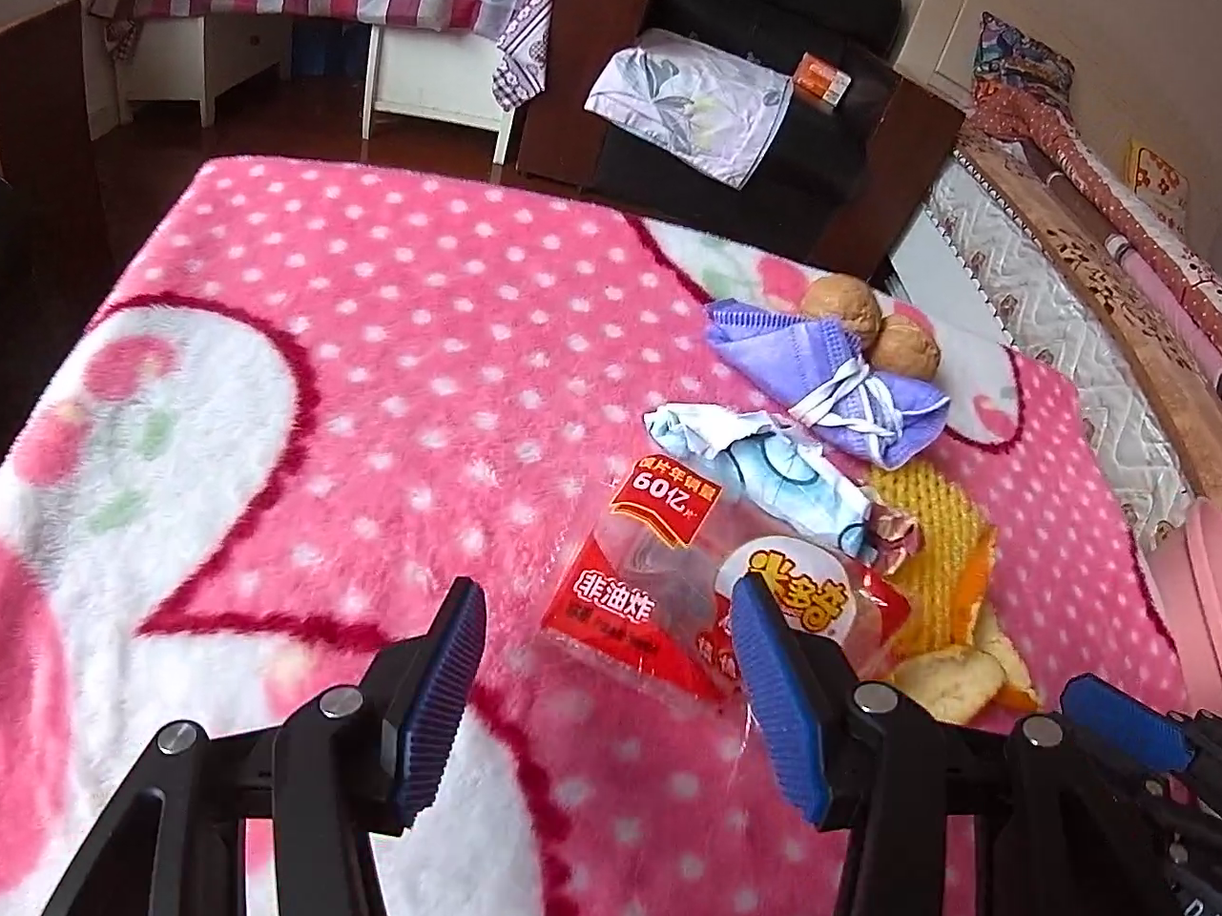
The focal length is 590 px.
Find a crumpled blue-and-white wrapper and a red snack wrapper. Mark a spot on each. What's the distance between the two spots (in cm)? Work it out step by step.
Crumpled blue-and-white wrapper: pixel (771, 472), depth ≈ 15.9 cm
Red snack wrapper: pixel (647, 615), depth ≈ 13.1 cm
Difference across the image ≈ 4.8 cm
Depth difference = 15.9 − 13.1 = 2.8 cm
Total distance = √(difference across the image² + depth difference²) = √(4.8² + 2.8²) = 5.6 cm
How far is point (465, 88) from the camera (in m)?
1.141
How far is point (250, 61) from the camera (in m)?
1.204
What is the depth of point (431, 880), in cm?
9.5
